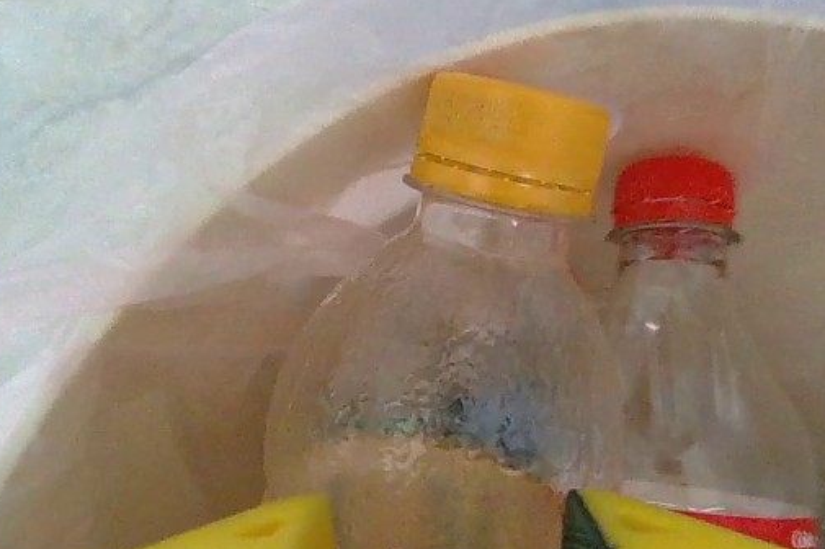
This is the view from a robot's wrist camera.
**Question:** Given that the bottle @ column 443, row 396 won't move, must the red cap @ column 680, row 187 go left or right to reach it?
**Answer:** Left.

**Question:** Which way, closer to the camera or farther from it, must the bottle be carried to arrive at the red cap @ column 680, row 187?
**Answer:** Farther.

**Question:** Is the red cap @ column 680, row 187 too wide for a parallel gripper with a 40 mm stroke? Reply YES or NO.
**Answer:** NO.

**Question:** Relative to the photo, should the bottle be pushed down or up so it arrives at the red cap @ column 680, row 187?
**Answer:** Up.

